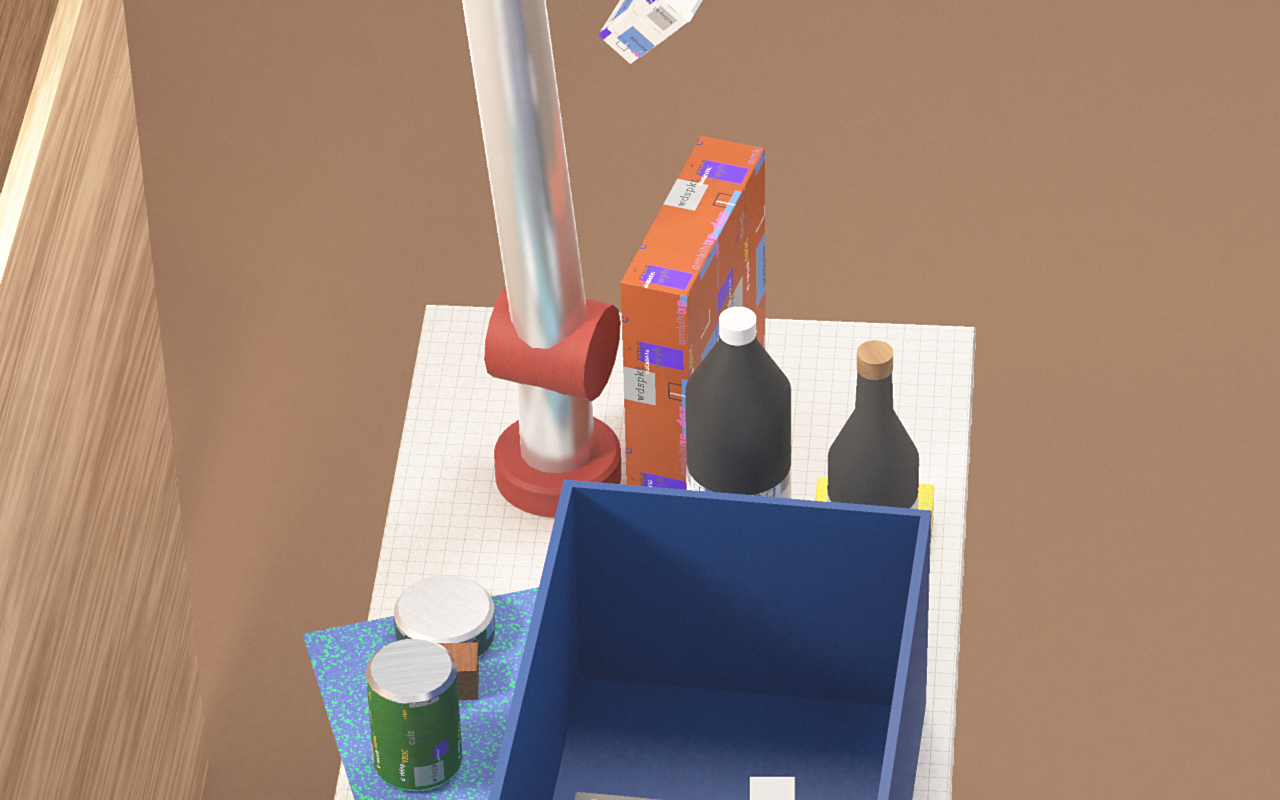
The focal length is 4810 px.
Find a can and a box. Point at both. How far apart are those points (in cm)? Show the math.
Can: at (446, 612), depth: about 406.9 cm
Box: at (688, 298), depth: about 400.0 cm
Gap in the image plane: about 33.4 cm
Depth gap = 406.9 - 400.0 = 6.9 cm
Distance = sqrt(gap in the image plane^2 + depth gap^2) = sqrt(33.4^2 + 6.9^2) = 34.1 cm
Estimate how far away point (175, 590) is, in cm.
463.6
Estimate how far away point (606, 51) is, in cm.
576.2
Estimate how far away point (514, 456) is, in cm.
421.7
